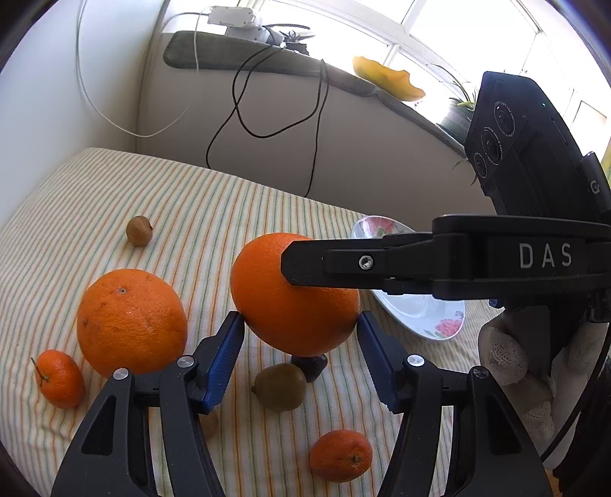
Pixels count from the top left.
Query: Estimate how far from the lens pixel (442, 361) is. Give it in millimetres.
Result: Somewhere near 209 millimeters.
Query: Camera-to-pixel (155, 273) range? Give it in millimetres.
Result: It's 164 millimeters away.
Query: Distance of pixel (320, 116) from the lens? Give it in millimetres.
Result: 401 millimeters or so.
Query: Pixel (216, 358) is it farther from camera than pixel (131, 287)? Answer yes or no.
Result: No.
Query: Can you measure pixel (155, 273) to pixel (216, 358)? Give it in millimetres.
Result: Approximately 123 millimeters.
Query: does the camera sit more than 100 millimeters from pixel (384, 409)
Answer yes or no.
Result: Yes.
Query: What depth would a depth sensor at the camera report for pixel (305, 104)? Give it in millimetres.
Result: It's about 378 millimeters away.
